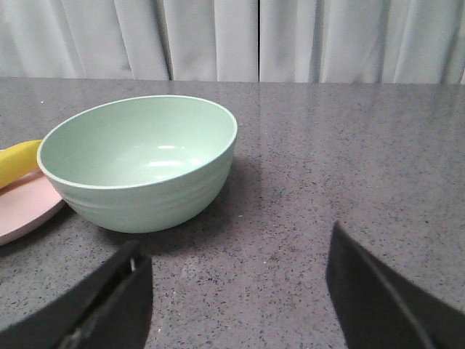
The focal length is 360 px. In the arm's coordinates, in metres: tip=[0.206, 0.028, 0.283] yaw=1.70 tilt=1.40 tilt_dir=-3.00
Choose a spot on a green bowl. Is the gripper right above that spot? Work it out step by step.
Green bowl: pixel (139, 163)
Where the gripper would land: below the image
Error right in the image ~ -0.133 m
Error up in the image ~ 0.313 m
Image right, in the arm's axes = (cos(yaw), sin(yaw)) = (cos(1.70), sin(1.70)) = (-0.129, 0.992)
Image up, in the arm's axes = (-sin(yaw), cos(yaw)) = (-0.992, -0.129)
Move = error right * image right + error up * image up = -0.133 * (-0.129, 0.992) + 0.313 * (-0.992, -0.129) = (-0.293, -0.172) m
New position = tip + move = (0.206, 0.028) + (-0.293, -0.172) = (-0.087, -0.144) m
Length of the move = sqrt((-0.293)**2 + (-0.172)**2) = 0.340 m
Lined up (within 0.02 m)? 0.340 >= 0.02, so no
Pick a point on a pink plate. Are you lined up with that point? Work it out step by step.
Pink plate: pixel (30, 201)
Where the gripper would land: below the image
Error right in the image ~ -0.261 m
Error up in the image ~ 0.269 m
Image right, in the arm's axes = (cos(yaw), sin(yaw)) = (cos(1.70), sin(1.70)) = (-0.129, 0.992)
Image up, in the arm's axes = (-sin(yaw), cos(yaw)) = (-0.992, -0.129)
Move = error right * image right + error up * image up = -0.261 * (-0.129, 0.992) + 0.269 * (-0.992, -0.129) = (-0.233, -0.294) m
New position = tip + move = (0.206, 0.028) + (-0.233, -0.294) = (-0.027, -0.266) m
Length of the move = sqrt((-0.233)**2 + (-0.294)**2) = 0.375 m
Lined up (within 0.02 m)? 0.375 >= 0.02, so no
